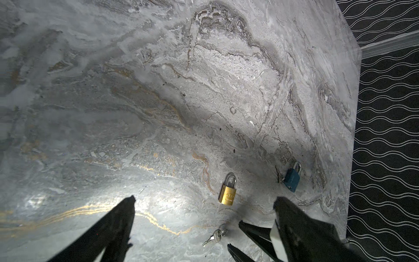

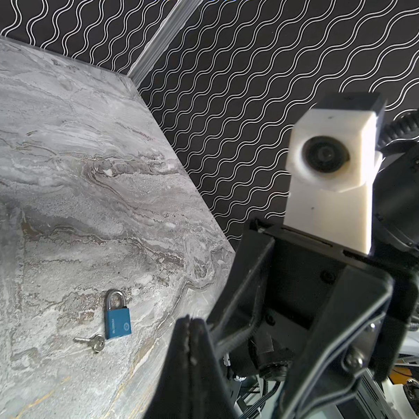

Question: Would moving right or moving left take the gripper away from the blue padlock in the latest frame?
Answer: right

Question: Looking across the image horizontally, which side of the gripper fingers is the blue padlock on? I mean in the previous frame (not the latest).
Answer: right

